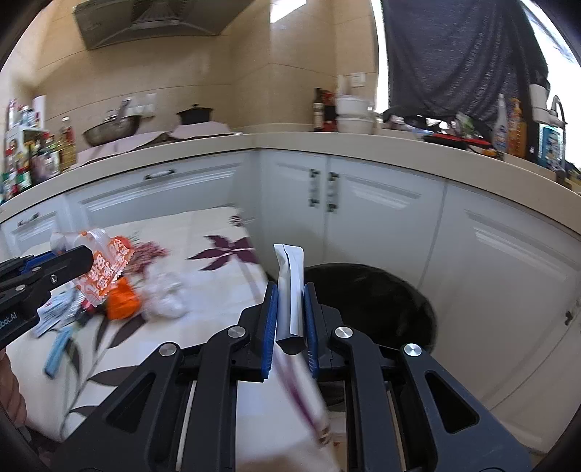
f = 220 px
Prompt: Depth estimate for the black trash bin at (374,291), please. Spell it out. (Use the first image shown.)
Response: Forty-one centimetres.

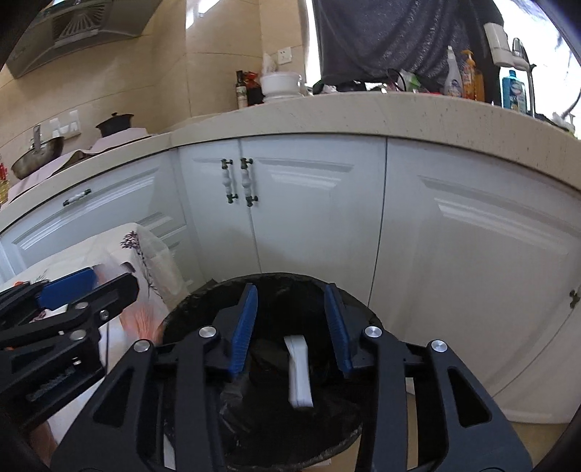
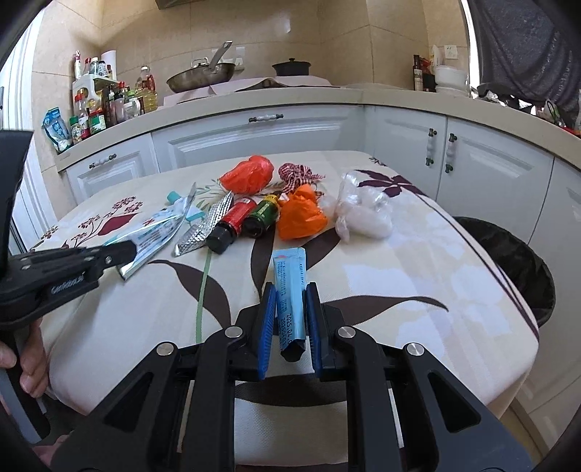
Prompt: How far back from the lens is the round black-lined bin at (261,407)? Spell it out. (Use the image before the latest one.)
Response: Twenty-five centimetres.

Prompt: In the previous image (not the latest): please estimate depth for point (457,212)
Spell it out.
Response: Twenty-five centimetres.

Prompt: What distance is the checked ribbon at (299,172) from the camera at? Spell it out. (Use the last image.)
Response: Thirty centimetres.

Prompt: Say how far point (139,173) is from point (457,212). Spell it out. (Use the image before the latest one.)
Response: Eighty-eight centimetres.

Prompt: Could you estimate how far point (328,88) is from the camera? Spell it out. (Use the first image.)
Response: One hundred five centimetres.

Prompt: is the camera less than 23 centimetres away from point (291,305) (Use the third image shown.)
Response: Yes.

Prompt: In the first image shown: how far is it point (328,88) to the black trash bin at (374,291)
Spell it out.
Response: One hundred twelve centimetres.

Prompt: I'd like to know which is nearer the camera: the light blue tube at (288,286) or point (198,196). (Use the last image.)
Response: The light blue tube at (288,286).

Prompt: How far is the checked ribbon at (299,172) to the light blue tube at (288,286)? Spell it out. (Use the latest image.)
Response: Twenty-one centimetres.

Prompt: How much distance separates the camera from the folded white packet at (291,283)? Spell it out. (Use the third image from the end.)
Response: Twelve centimetres.

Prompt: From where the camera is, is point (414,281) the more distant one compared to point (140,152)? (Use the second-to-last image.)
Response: No.

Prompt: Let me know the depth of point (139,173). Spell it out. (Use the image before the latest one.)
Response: Sixty-three centimetres.

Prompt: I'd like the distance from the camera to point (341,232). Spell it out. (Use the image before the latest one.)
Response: Forty-one centimetres.

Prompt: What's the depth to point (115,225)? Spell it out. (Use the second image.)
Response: Sixty-one centimetres.

